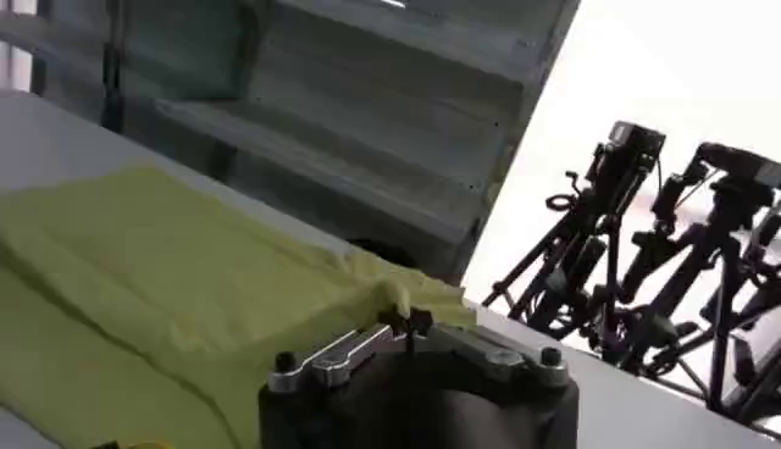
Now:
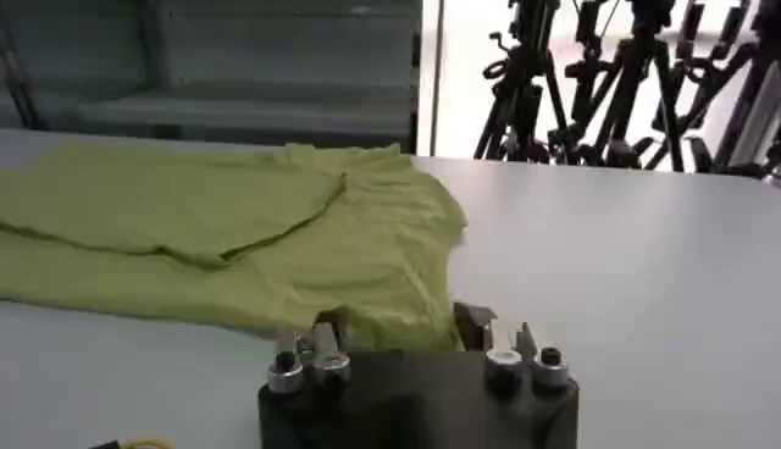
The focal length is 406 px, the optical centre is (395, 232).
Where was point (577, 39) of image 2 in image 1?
[652, 210]
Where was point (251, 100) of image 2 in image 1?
[318, 149]
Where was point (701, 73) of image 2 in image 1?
[762, 279]
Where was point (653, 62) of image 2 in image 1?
[722, 257]
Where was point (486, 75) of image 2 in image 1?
[548, 203]
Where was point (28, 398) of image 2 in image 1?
out of view
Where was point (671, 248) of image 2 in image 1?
out of view
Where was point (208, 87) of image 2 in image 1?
[281, 118]
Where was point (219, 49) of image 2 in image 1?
[304, 88]
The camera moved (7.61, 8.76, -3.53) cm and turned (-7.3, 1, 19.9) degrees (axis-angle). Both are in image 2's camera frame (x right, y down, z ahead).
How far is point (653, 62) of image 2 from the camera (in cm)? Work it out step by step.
Match in image 1: (722, 257)
Lens distortion: small
With the camera's turn undone = (722, 257) rotated by (7.3, -1, -19.9) degrees = (696, 94)
Parallax in x = 696 - 653 = 43 px
Pixels from centre = 696 - 395 = 301 px
Depth = (focal length × move right - pixels from centre × move ahead) / parallax = (406 × 7.61 - 301 × (-3.53)) / 43 = (3089.66 - (-1062.53)) / 43 = 4152.19 / 43 = 96.6 cm
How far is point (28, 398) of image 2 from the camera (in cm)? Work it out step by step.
Match in image 1: out of view, so can't triangulate
Depth by eye ≈ 18.9 cm
